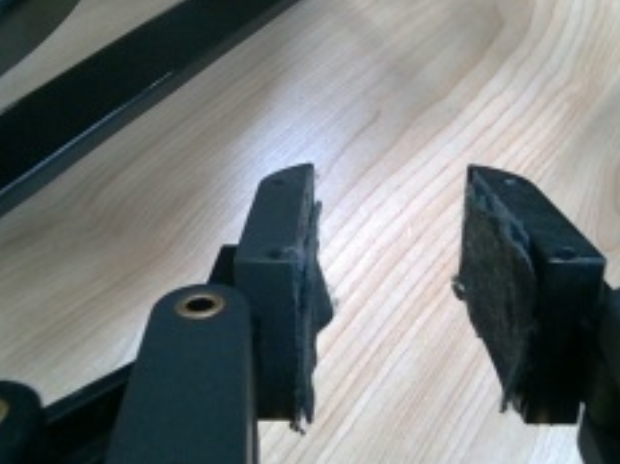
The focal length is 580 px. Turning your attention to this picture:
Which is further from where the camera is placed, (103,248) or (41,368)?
(103,248)

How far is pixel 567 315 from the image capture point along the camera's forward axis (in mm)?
77

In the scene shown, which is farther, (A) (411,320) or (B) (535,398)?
(A) (411,320)

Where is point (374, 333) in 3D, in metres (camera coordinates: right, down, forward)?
(0.026, 0.040, 0.232)

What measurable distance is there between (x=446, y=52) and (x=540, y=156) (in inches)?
3.07

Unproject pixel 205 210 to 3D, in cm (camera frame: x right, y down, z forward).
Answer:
(-4.2, -0.9, 23.5)

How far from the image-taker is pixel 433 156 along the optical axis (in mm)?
282

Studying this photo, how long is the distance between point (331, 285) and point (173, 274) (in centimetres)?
6.2

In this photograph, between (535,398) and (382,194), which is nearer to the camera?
(535,398)

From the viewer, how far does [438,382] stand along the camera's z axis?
230 millimetres

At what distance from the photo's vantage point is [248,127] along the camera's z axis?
0.849 ft

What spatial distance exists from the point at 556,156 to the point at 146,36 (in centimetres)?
21.7

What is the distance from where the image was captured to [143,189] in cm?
23.1

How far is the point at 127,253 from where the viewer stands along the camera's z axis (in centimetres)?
21.8

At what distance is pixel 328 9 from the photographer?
0.308m

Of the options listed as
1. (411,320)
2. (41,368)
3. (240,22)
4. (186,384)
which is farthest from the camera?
(240,22)

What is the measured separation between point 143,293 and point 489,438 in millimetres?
142

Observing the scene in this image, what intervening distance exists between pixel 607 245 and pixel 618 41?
0.171m

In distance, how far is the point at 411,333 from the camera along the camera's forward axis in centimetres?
23.6

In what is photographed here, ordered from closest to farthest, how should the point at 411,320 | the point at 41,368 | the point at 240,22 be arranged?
the point at 41,368, the point at 411,320, the point at 240,22

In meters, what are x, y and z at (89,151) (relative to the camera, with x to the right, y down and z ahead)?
(-0.086, -0.032, 0.231)

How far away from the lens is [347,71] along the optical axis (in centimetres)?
29.2

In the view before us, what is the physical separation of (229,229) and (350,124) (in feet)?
0.274
